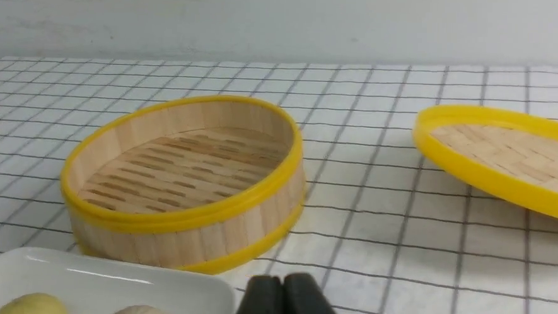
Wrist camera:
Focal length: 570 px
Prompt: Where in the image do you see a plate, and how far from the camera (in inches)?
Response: (62, 272), 17.3 inches

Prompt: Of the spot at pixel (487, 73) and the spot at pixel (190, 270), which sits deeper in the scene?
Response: The spot at pixel (487, 73), by depth.

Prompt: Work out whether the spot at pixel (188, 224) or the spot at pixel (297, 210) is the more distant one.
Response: Probably the spot at pixel (297, 210).

